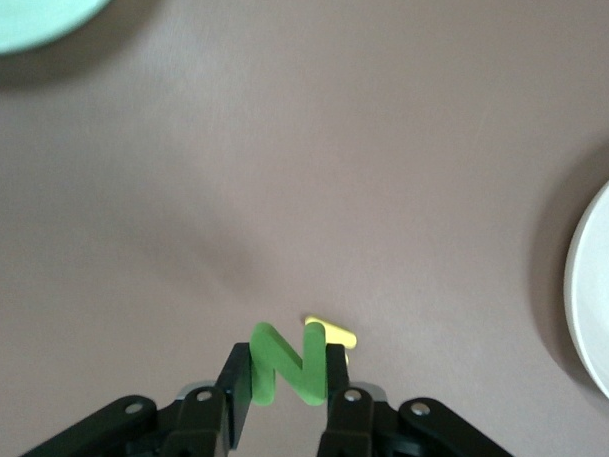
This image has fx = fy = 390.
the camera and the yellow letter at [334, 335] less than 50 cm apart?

Yes.

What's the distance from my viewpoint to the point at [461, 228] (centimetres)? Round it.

Looks like 25 cm.

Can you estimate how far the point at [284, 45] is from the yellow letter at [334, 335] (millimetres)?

My estimate is 182 mm.

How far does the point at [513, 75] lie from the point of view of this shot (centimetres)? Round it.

It's about 25 cm away.

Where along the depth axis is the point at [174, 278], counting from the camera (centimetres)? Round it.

Its depth is about 24 cm.

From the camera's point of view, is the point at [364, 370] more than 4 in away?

Yes.

